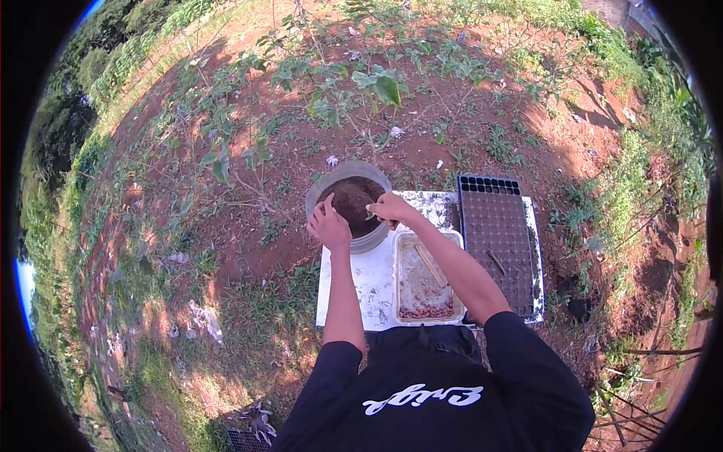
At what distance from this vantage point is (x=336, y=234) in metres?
0.559

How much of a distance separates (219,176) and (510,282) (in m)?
0.957

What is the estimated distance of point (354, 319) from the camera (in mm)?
410

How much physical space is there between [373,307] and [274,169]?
1629 mm

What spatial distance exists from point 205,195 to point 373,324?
2154mm

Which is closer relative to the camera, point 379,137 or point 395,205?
point 395,205

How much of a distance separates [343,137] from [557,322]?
2.275m

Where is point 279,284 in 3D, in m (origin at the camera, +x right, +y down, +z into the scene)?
(-0.649, 0.406, 1.520)

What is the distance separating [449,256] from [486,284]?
89 mm

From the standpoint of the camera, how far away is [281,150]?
1919mm

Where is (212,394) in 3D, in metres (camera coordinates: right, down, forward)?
(-1.441, 1.524, 1.306)

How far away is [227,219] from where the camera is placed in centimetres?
183.5

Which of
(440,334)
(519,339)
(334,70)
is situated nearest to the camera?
(519,339)

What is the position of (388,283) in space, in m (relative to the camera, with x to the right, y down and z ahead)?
(0.060, 0.184, 0.742)

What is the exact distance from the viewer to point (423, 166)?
1612 mm

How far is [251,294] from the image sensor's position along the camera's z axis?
59.37 inches

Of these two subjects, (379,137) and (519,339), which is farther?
(379,137)

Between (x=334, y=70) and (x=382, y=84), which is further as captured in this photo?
(x=334, y=70)

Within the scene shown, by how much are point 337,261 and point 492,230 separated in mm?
543

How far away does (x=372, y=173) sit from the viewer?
65.6 centimetres

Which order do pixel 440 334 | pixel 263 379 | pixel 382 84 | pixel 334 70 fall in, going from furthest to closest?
pixel 263 379 > pixel 334 70 > pixel 440 334 > pixel 382 84

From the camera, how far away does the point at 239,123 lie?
2099 millimetres

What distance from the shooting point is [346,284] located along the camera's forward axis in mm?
475
